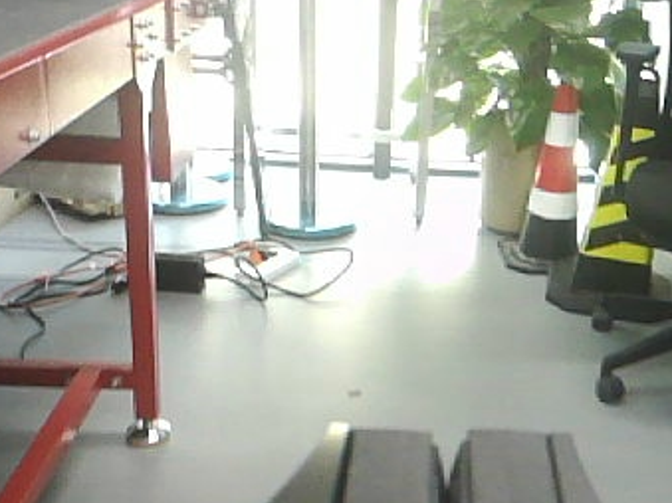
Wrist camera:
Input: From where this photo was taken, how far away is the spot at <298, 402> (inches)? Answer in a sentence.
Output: The distance from the camera to the spot at <298, 402> is 79.6 inches.
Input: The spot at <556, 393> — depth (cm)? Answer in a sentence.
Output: The depth of the spot at <556, 393> is 206.7 centimetres.
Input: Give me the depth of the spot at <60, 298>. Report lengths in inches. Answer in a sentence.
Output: The distance between the lens and the spot at <60, 298> is 98.9 inches.
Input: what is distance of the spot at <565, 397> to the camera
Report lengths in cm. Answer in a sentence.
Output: Measured from the camera, the spot at <565, 397> is 204.8 centimetres away.
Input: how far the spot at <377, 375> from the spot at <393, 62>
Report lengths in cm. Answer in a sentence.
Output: The segment joining the spot at <377, 375> and the spot at <393, 62> has a length of 166.9 centimetres.
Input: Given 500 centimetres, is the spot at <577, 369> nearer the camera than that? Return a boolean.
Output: true
